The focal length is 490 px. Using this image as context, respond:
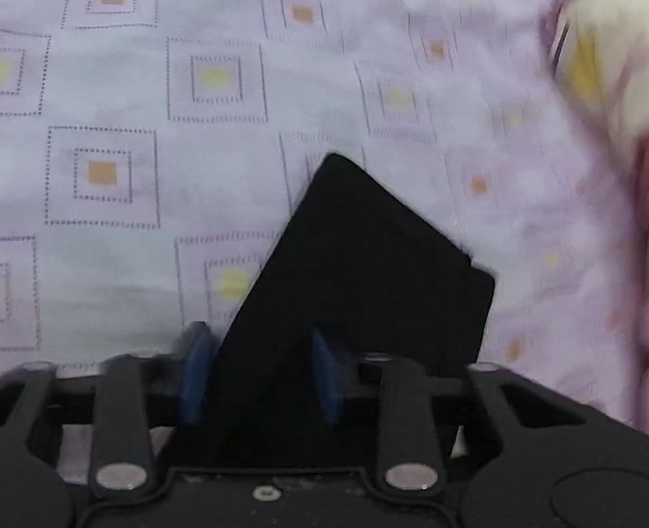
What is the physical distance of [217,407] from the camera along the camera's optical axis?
0.133m

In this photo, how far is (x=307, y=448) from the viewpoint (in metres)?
0.140

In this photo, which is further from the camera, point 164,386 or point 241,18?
point 241,18

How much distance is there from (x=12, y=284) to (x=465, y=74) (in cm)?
22.2

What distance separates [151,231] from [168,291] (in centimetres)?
2.0

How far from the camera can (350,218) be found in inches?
6.48

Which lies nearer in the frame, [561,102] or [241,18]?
[241,18]

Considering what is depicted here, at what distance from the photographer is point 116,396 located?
75 millimetres

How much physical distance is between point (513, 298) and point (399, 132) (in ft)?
0.301

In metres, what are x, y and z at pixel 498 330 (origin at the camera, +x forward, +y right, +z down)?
(0.201, 0.077, 0.030)

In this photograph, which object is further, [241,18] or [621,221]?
[621,221]

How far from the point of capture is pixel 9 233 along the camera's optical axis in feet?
0.389

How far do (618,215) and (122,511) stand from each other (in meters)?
0.307

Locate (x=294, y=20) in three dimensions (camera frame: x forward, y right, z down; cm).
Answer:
(18.1, -1.1, -10.2)

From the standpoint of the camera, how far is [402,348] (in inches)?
6.37

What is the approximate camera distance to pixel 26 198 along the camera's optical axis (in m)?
0.123

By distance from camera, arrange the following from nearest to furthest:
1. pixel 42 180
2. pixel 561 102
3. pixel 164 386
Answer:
pixel 164 386, pixel 42 180, pixel 561 102

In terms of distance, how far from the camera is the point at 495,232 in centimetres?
21.2

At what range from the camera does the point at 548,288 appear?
0.221m

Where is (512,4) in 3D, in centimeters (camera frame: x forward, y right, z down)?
(26.8, 13.2, -16.8)

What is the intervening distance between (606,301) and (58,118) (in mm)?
282

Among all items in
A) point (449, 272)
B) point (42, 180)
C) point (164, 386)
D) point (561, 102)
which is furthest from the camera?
point (561, 102)

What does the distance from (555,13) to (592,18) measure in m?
0.044
